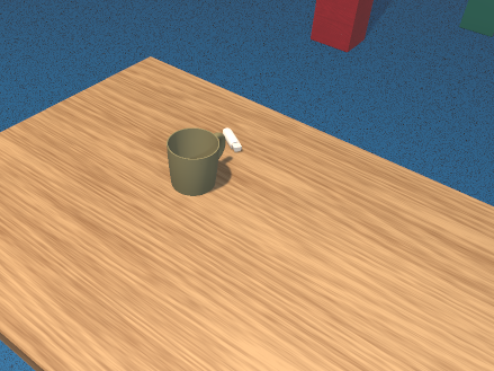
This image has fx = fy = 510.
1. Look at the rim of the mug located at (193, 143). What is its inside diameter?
about 7.1 cm
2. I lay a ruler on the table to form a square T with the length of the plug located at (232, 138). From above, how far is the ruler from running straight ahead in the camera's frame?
about 68°
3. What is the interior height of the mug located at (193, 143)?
about 6.4 cm
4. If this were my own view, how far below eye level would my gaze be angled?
about 41°
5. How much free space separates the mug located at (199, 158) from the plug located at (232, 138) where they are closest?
about 3.4 cm
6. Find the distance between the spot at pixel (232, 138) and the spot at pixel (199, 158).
about 14.7 cm
